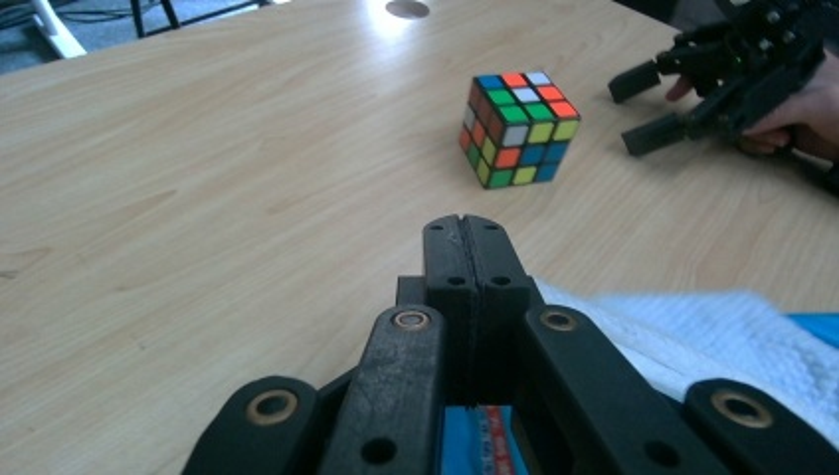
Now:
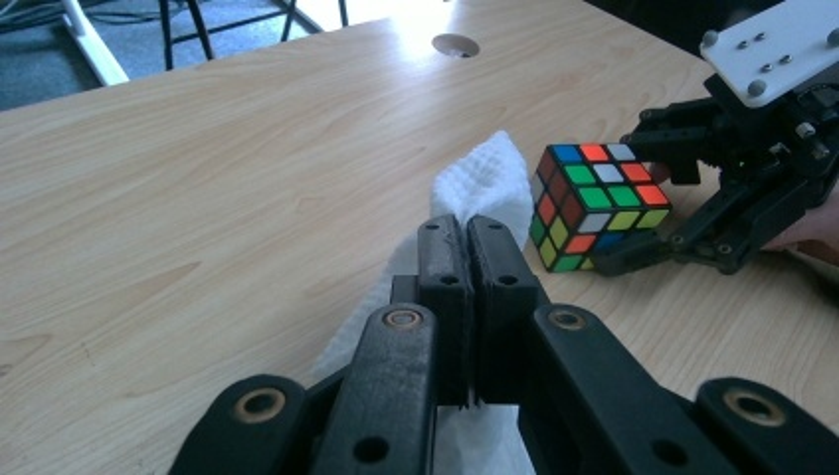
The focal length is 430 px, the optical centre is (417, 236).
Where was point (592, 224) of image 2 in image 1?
[514, 137]
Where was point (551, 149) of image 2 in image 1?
[476, 80]
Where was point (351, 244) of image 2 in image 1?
[309, 172]
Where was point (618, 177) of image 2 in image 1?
[535, 97]
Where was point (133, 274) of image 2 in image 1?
[118, 201]
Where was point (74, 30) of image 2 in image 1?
[45, 30]
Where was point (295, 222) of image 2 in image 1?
[260, 157]
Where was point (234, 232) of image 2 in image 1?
[206, 166]
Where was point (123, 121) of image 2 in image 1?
[101, 82]
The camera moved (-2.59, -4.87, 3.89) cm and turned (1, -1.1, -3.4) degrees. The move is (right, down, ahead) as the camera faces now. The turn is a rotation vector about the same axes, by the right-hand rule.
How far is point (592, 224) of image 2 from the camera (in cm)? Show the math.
In image 1: (514, 137)
Lens distortion: small
Without the rotation = (514, 137) rotated by (-1, 1.1, 3.4) degrees = (528, 151)
Disparity in y = 151 - 224 = -73 px
Pixels from centre = 151 - 236 = -85 px
Depth = (focal length * move down - pixels from centre * move ahead) / disparity = (430 * (-4.87) - (-85) * 3.89) / (-73) = (-2094.1 - (-330.65)) / (-73) = -1763.45 / (-73) = 24.2 cm
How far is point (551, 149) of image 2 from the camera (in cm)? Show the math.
In image 1: (476, 80)
Lens distortion: small
Without the rotation = (476, 80) rotated by (-1, 1.1, 3.4) degrees = (493, 92)
Disparity in x = 493 - 551 = -58 px
Pixels from centre = 493 - 417 = 76 px
Depth = (focal length * move right - pixels from centre * move ahead) / disparity = (430 * (-2.59) - 76 * 3.89) / (-58) = (-1113.7 - 295.64) / (-58) = -1409.34 / (-58) = 24.3 cm
